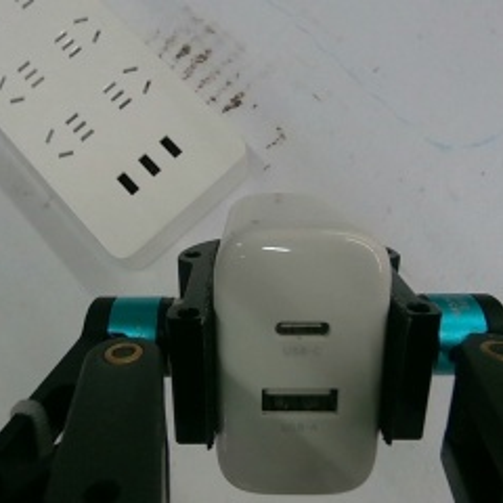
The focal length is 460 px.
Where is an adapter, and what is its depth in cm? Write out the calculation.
Pixel: (302, 269)
Endpoints: (219, 344), (382, 344)
Apparent span = 382 - 219 = 163 px
Actual span ≈ 2.9 cm
Depth = focal length × actual span / apparent span = 460 × 2.9 / 163 = 8.2 cm
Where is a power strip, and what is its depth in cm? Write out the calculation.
Pixel: (126, 145)
Endpoints: (11, 139), (131, 31)
Apparent span = √((131 - 11)² + (139 - 31)²) = 161 px
Actual span ≈ 8.4 cm
Depth = focal length × actual span / apparent span = 460 × 8.4 / 161 = 24.0 cm
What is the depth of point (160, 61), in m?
0.237
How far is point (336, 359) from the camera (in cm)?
8.0
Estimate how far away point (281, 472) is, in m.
0.086
